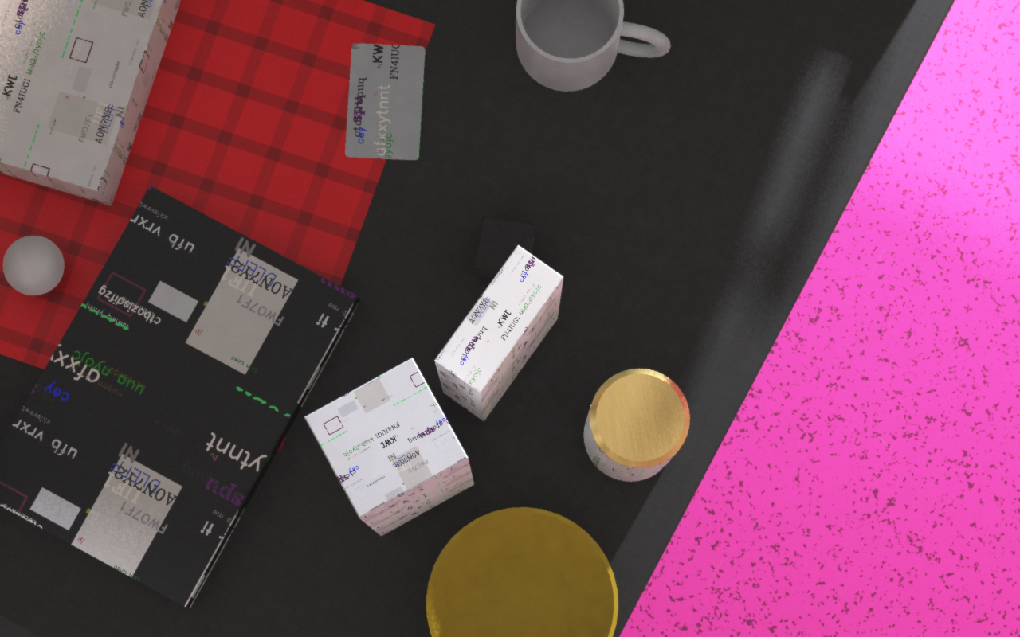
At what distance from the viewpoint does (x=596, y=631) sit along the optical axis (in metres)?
1.44

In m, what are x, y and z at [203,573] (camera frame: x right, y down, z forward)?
(-0.213, 0.178, 1.446)

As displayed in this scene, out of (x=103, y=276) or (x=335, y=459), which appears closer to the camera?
(x=335, y=459)

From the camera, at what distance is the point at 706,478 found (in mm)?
2123

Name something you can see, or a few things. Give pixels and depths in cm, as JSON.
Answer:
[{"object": "can", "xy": [636, 424], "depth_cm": 136.3}, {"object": "card", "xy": [385, 101], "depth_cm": 152.1}]

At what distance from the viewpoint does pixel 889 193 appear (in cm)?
216.9

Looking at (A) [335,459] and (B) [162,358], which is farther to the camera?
(B) [162,358]

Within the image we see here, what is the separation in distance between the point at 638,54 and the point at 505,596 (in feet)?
1.32

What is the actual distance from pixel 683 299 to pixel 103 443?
42.5 centimetres

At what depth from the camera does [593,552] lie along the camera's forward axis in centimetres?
144.3

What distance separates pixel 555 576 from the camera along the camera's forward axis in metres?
1.47

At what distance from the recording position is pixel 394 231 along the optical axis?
1.51 metres

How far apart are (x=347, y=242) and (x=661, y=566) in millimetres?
730

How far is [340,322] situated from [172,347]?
12.0 centimetres

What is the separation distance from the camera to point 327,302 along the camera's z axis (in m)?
1.48

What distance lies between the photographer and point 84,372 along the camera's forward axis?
146.7 centimetres

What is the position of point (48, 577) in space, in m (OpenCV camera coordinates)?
(-0.326, 0.183, 1.469)

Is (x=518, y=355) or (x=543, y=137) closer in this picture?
(x=518, y=355)
